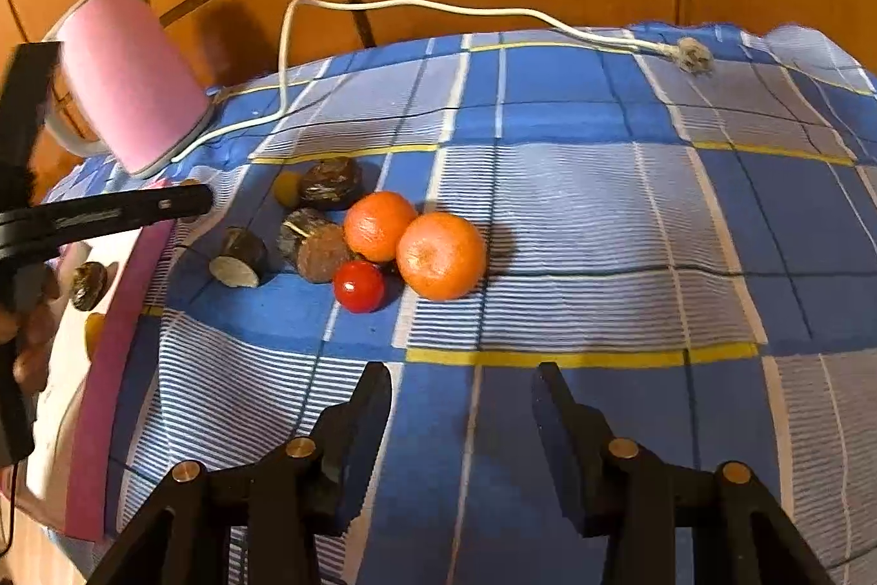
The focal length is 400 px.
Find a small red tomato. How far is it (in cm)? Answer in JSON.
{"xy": [356, 282], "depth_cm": 18.6}
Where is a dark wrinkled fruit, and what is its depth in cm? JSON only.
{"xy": [331, 186], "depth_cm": 23.9}
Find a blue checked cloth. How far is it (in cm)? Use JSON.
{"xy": [743, 261], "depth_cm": 17.5}
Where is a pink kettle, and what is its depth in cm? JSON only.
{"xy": [144, 124], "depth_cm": 32.1}
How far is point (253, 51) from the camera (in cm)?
44.3
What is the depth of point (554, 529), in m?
0.120
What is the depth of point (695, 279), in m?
0.175
